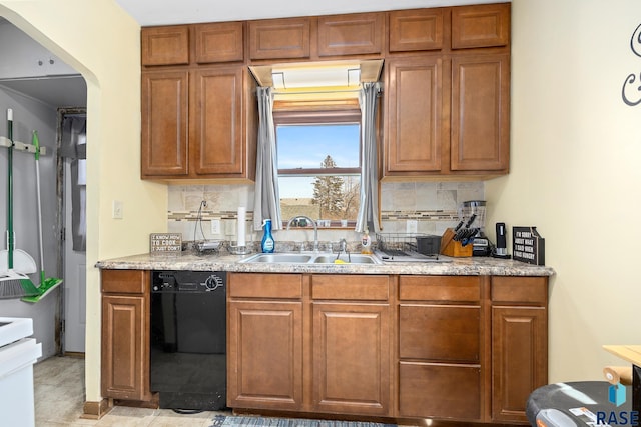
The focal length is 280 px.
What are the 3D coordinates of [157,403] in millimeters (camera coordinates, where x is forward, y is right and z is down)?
(1811, -1044, 1221)

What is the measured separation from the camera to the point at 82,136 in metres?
2.58

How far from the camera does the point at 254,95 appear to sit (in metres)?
2.29

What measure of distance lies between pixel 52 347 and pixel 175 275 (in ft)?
6.28

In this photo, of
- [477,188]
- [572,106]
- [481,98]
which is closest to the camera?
[572,106]

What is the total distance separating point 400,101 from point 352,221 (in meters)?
1.02

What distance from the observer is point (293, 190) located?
2.55 m

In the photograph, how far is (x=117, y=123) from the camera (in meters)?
1.94

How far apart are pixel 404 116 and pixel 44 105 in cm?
315

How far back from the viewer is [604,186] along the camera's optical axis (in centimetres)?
121

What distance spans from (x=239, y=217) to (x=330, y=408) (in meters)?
1.45

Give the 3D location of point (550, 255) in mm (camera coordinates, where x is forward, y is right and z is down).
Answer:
(1572, 1281, 234)

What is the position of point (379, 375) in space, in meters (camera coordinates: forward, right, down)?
(1.63, 0.34, 0.94)

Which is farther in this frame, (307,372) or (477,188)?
(477,188)

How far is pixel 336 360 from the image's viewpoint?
164 cm

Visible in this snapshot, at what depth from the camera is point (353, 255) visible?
2217 mm

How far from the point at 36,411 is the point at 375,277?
233 cm

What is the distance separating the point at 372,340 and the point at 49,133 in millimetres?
3268

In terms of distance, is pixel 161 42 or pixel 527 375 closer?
pixel 527 375

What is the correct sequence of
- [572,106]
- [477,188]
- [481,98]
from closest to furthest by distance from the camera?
[572,106]
[481,98]
[477,188]

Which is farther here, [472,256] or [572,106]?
[472,256]

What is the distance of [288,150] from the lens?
257cm

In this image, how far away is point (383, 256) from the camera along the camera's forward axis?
192 cm
